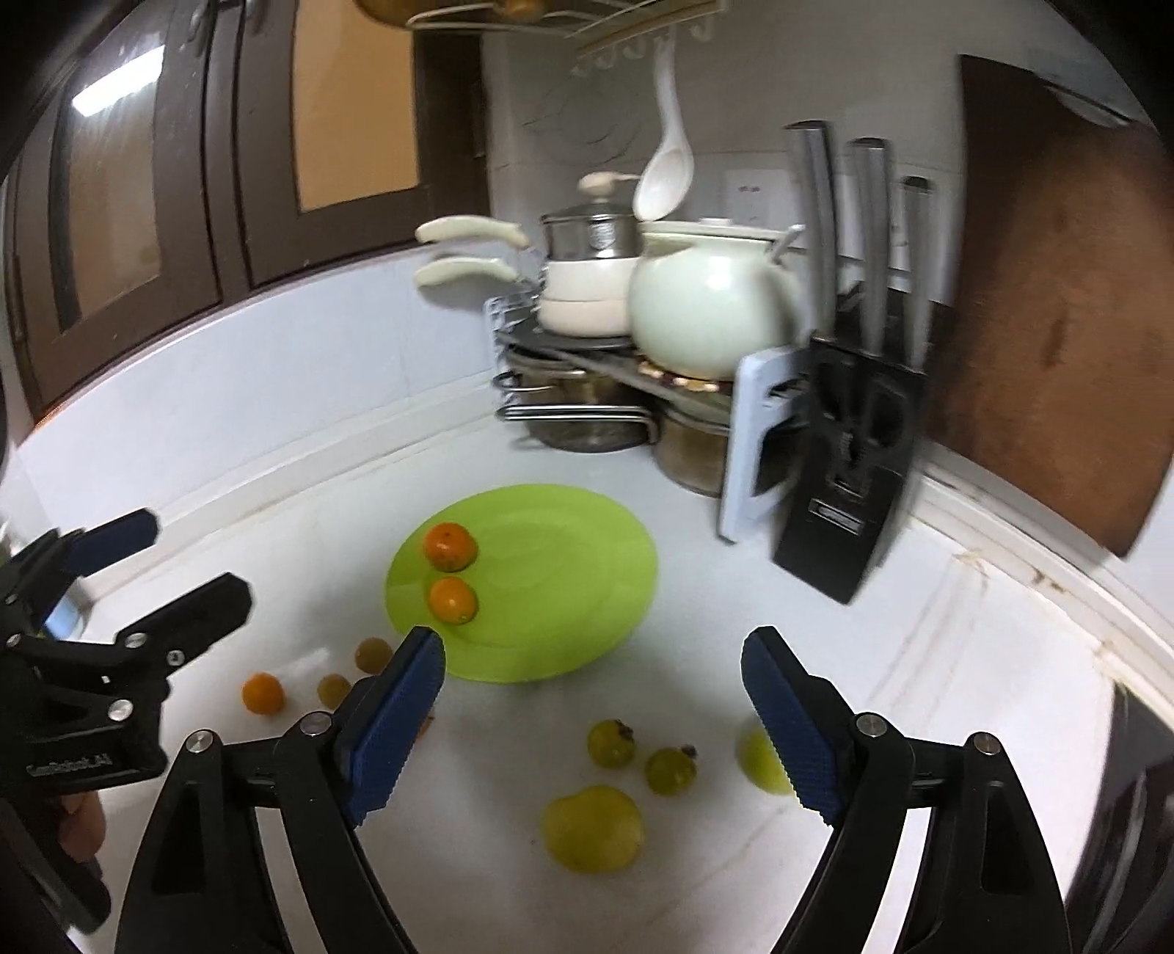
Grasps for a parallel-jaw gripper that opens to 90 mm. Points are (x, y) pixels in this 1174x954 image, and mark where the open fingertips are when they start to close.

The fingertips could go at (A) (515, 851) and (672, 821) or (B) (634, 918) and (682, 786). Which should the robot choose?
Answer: A

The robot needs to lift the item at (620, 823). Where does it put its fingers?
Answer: [[528, 848], [659, 822]]

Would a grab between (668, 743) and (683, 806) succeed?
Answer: Yes

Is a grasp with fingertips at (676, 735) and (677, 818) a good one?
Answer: Yes

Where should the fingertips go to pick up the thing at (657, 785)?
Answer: [[663, 734], [674, 820]]

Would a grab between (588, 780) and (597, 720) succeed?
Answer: Yes

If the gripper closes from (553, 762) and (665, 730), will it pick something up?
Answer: Yes

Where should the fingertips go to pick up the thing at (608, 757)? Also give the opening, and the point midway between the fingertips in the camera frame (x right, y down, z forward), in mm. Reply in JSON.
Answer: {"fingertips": [[574, 773], [646, 728]], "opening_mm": 52, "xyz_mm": [10, 145, 237]}

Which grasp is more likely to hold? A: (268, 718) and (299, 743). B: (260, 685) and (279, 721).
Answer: B

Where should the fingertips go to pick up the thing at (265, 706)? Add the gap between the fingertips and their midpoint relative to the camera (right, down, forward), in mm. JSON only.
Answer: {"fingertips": [[241, 736], [299, 670]], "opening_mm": 75, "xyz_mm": [-241, 148, 250]}

